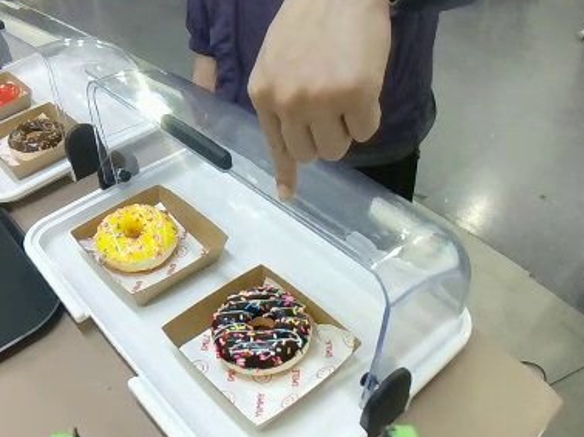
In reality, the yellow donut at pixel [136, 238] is 8.9 centimeters wide.
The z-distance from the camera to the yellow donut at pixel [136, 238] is 61.5 centimeters.
